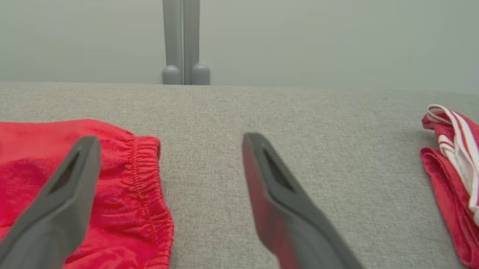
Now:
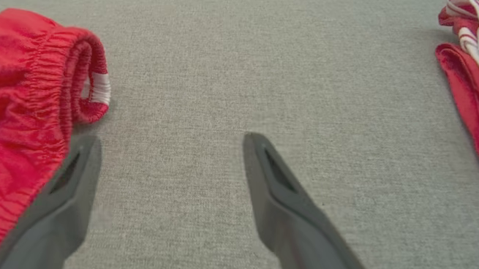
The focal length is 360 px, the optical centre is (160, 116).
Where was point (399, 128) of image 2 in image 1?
[389, 226]
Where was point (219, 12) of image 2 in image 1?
[231, 111]
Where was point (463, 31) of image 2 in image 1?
[441, 138]
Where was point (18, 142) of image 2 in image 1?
hidden
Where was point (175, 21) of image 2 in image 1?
[193, 120]
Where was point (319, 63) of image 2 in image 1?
[318, 163]
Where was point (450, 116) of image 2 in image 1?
[433, 215]
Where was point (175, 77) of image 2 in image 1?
[195, 174]
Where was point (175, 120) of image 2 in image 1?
[196, 215]
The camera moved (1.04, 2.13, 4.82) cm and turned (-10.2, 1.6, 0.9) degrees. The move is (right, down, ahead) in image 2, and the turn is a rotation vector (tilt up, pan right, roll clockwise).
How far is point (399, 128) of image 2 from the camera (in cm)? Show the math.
Same point in image 1: (389, 226)
Lens distortion: small
Corrected for the turn = (389, 226) rotated by (10.2, -1.6, -0.9) degrees = (368, 154)
Shift in x = 368 - 399 = -31 px
Pixels from centre = 368 - 160 = 208 px
Depth = (focal length * move right - pixels from centre * move ahead) / shift = (360 * 1.04 - 208 * 4.82) / (-31) = (374.4 - 1002.56) / (-31) = -628.16 / (-31) = 20.3 cm
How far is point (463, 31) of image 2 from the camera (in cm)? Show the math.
Same point in image 1: (441, 138)
Lens distortion: too large to triangulate
Estimated depth ~ 24.0 cm
